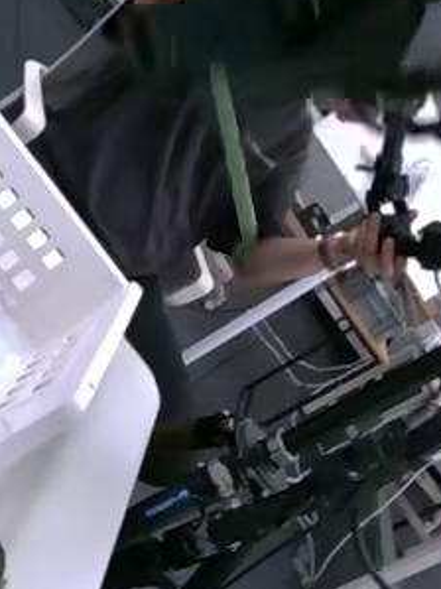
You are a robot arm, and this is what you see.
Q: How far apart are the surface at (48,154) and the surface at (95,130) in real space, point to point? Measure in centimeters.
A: 10.0 cm
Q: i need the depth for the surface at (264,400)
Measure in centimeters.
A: Its depth is about 391.3 cm.
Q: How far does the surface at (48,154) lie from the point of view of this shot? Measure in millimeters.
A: It's roughly 1404 mm from the lens.
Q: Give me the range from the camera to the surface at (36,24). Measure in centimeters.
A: Looks like 422.3 cm.
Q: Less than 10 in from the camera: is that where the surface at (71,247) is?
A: Nope.
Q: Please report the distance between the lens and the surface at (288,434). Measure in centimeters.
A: It's 99.5 cm away.
